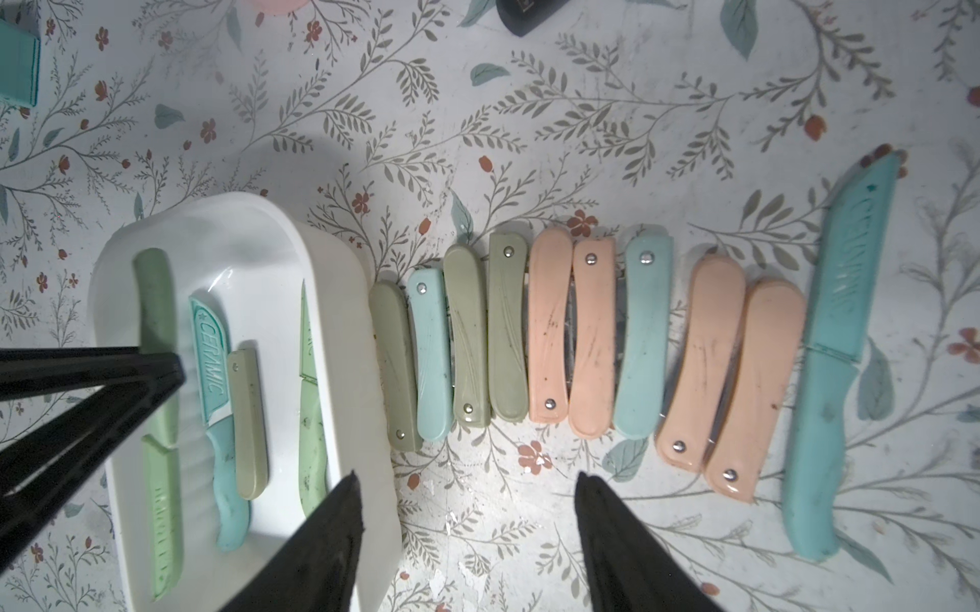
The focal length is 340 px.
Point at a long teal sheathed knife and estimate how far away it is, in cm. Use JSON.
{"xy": [842, 289], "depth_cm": 15.4}
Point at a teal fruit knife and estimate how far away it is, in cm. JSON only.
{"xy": [209, 330], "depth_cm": 24.9}
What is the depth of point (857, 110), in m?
0.154
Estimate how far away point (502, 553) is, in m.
0.206
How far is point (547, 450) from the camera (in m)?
0.197
